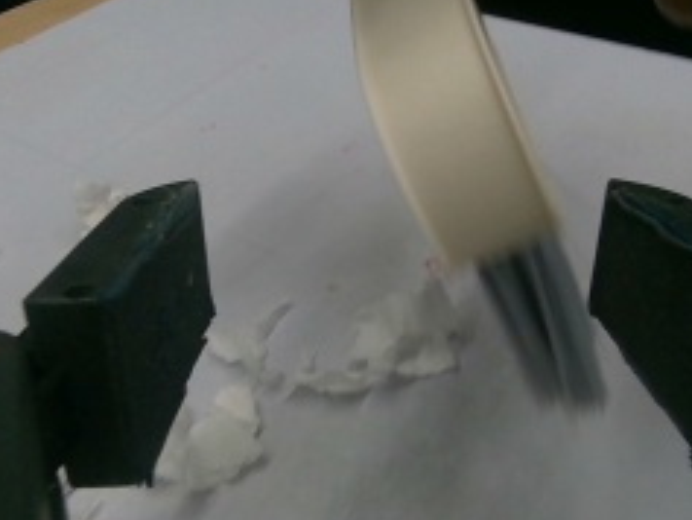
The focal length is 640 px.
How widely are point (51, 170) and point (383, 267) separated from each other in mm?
187

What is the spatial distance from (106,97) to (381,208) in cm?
19.6

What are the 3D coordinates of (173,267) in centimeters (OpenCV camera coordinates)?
(-2.5, 0.1, 9.4)

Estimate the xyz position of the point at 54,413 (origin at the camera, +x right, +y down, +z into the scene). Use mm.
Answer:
(-34, 18, 75)

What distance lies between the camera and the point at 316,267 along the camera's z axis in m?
0.280

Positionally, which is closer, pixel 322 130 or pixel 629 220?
pixel 629 220

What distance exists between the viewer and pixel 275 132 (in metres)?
0.358

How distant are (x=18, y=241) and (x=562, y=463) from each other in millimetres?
252

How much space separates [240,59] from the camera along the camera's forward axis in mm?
421

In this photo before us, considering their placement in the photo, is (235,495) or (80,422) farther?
(235,495)

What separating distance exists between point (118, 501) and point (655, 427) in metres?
0.184

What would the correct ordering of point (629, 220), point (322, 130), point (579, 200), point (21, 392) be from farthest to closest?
point (322, 130) → point (579, 200) → point (629, 220) → point (21, 392)

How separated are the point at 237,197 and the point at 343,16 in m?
0.215

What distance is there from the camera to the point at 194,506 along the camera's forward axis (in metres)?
0.203

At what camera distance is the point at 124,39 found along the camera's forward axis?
445 mm

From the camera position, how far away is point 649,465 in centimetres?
20.7

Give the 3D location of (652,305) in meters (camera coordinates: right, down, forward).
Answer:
(0.046, 0.007, 0.092)

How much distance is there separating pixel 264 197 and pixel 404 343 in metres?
0.113

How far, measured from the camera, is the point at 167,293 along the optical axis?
0.092m

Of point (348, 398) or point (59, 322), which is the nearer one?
point (59, 322)

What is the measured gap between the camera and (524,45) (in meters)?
0.428

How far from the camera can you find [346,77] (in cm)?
40.1

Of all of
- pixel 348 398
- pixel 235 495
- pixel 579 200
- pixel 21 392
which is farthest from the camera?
pixel 579 200
